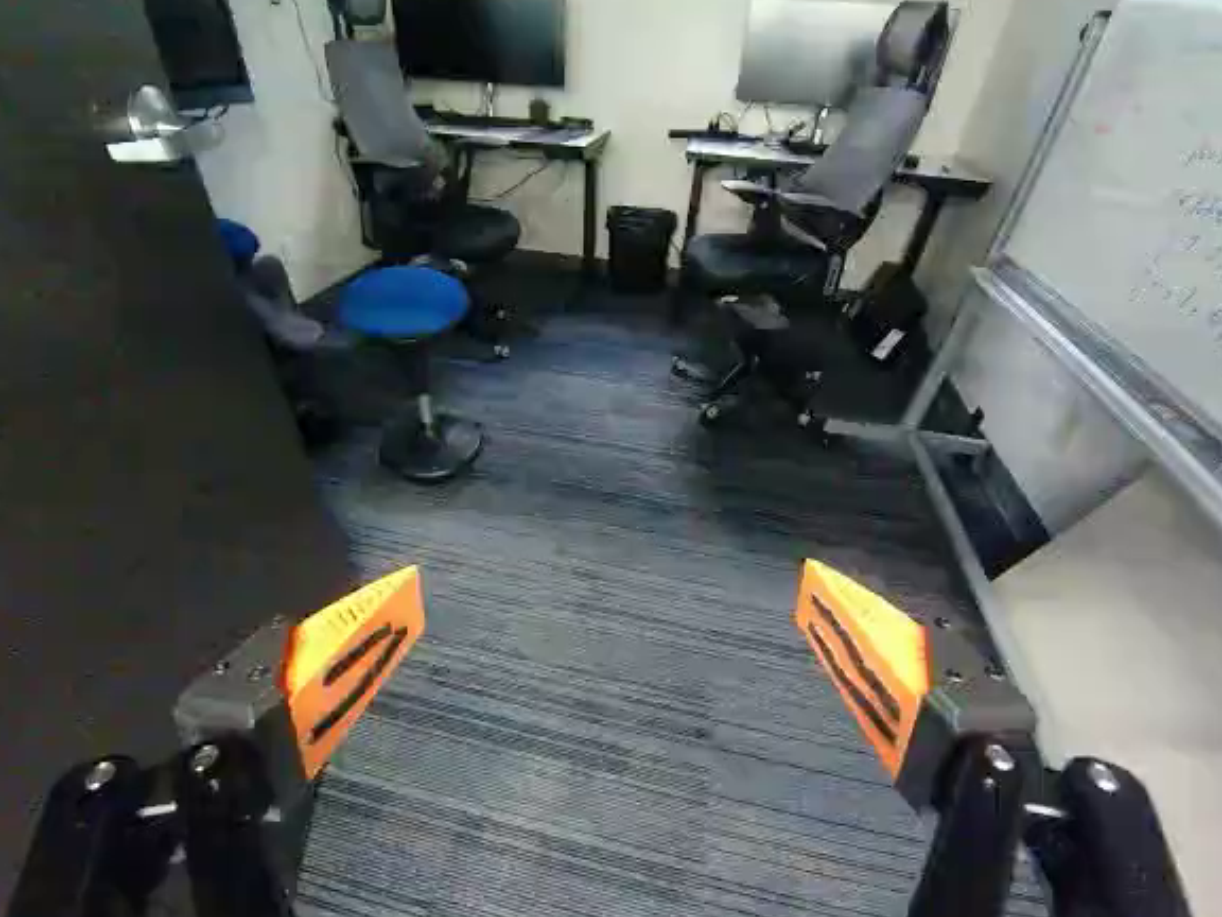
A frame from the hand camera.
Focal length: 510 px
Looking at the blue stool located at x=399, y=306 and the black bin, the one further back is the black bin.
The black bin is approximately 0.3 meters in width.
